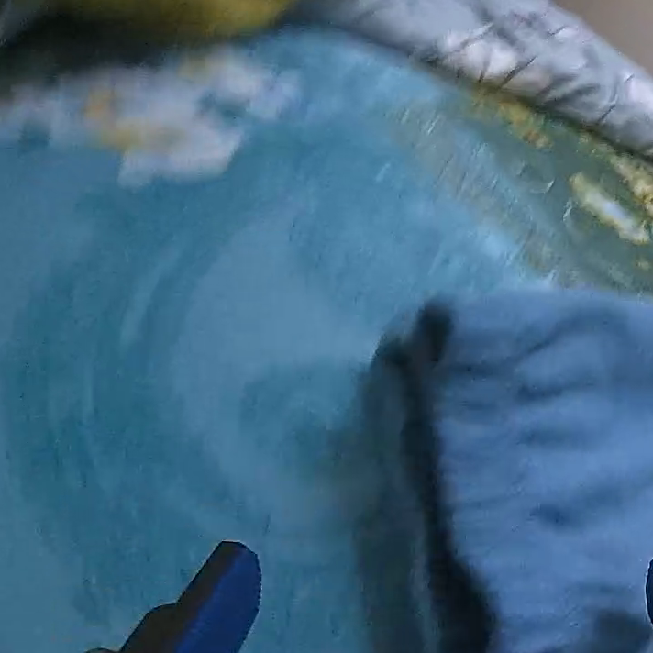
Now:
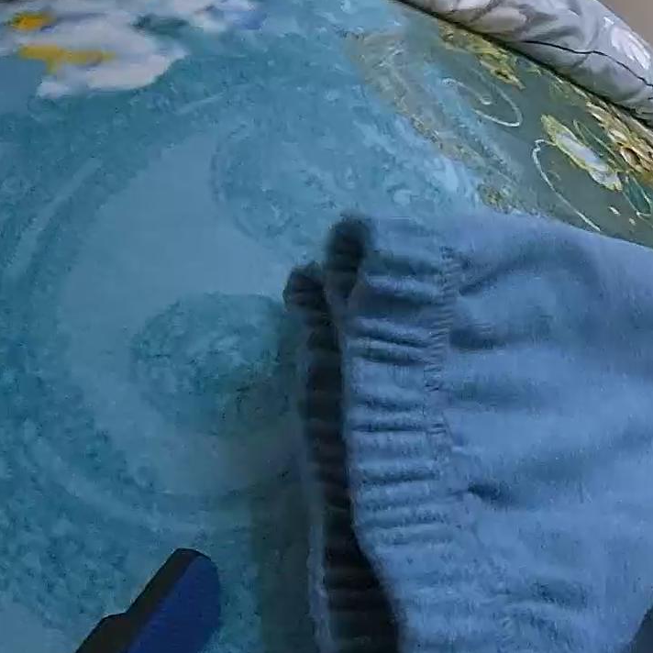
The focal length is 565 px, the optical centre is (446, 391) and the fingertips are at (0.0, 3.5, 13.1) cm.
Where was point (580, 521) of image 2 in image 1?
[627, 535]
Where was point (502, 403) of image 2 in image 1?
[558, 443]
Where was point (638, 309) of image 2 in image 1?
out of view
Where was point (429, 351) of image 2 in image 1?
[500, 406]
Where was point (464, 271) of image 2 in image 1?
[524, 340]
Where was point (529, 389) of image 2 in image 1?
[580, 431]
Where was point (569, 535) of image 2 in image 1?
[619, 545]
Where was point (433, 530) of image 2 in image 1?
[509, 545]
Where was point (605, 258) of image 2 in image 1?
[639, 317]
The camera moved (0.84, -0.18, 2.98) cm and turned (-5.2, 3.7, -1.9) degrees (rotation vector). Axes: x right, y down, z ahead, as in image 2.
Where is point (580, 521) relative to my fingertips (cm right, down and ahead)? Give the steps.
Same point in image 1: (627, 535)
Lens distortion: too large to triangulate
Depth ≈ 12.4 cm
Right of the camera ≈ 3.1 cm
Down from the camera ≈ 3.0 cm
From the fingertips = (right, down, depth) − fingertips = (3.1, 3.0, 12.4) − (0.0, 3.5, 13.1) = (3.1, -0.5, -0.7) cm
Between the fingers? maybe
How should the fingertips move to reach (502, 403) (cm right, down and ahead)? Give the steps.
Same point in image 1: (558, 443)
Lens distortion: too large to triangulate
Depth ≈ 12.5 cm
Right of the camera = (x − centre x) × depth ÷ focal length = (502 − 446) × 12.5 ÷ 565 = 1.2 cm
Down from the camera = (y − centre y) × depth ÷ focal length = (403 − 391) × 12.5 ÷ 565 = 0.3 cm
From the fingertips = (right, down, depth) − fingertips = (1.2, 0.3, 12.5) − (0.0, 3.5, 13.1) = (1.2, -3.2, -0.6) cm
Between the fingers? no
